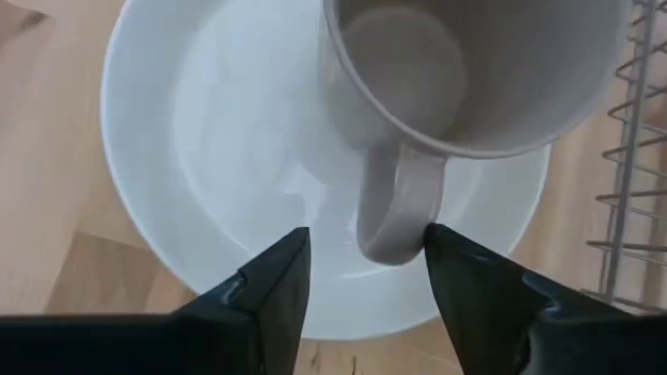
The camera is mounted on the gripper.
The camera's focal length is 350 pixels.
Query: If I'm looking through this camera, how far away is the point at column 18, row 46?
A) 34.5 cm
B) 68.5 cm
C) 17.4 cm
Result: C
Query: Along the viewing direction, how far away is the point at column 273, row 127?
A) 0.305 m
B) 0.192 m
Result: B
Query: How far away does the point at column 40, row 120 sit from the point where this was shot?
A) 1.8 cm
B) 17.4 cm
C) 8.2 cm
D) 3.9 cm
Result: B
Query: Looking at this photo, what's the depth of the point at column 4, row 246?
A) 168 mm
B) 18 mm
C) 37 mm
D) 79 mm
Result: A
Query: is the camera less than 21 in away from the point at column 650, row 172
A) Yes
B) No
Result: A
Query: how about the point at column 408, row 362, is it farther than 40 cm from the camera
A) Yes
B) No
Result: B
